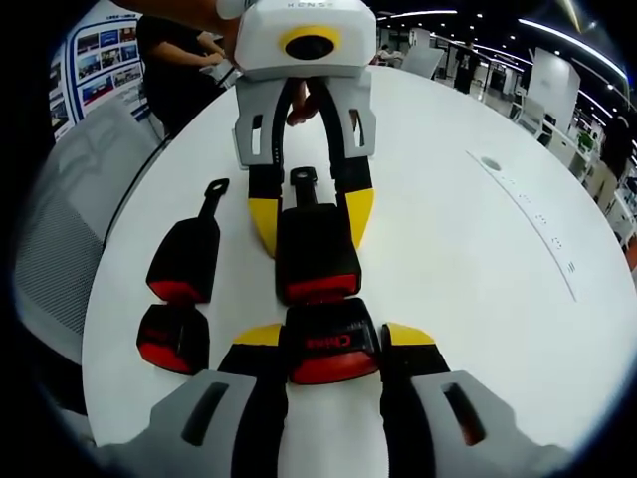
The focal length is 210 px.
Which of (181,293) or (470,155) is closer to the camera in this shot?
(181,293)

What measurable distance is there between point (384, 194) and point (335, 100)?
0.375ft

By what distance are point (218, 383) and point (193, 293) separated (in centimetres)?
9.1

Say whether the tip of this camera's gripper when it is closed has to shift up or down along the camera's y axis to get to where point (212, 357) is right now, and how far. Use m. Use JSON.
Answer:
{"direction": "down", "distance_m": 0.021}

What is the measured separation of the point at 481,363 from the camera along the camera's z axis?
3.79 inches

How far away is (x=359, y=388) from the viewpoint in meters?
0.100

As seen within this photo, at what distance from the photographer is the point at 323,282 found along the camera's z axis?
0.392 ft

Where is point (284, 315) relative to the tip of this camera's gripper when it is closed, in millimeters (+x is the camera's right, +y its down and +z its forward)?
(-32, -8, 7)

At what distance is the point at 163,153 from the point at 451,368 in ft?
1.867

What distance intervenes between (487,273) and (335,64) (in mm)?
193

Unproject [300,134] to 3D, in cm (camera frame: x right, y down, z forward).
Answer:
(-4.1, -16.0, 31.0)

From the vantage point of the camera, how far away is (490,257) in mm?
152

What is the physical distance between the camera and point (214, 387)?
4.9 centimetres

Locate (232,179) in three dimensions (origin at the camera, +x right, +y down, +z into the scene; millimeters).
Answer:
(-115, -68, 236)

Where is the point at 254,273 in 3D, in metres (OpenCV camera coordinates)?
(-0.054, 0.029, 0.153)

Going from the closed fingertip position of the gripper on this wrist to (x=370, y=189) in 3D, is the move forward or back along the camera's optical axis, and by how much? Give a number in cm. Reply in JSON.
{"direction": "forward", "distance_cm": 2.0}

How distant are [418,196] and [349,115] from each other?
0.122 meters

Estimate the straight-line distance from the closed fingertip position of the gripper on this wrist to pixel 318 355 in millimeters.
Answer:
35

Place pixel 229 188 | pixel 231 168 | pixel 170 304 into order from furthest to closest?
pixel 231 168 > pixel 229 188 > pixel 170 304

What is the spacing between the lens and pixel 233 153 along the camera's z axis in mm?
284

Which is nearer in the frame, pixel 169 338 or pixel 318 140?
pixel 169 338

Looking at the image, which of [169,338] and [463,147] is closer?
[169,338]

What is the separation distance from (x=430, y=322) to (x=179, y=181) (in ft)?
1.121

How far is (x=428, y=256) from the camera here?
0.518 feet

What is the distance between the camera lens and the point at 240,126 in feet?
0.383

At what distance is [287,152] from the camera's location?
0.890 ft

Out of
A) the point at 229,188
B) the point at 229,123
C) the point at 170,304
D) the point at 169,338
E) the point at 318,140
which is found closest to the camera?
the point at 169,338
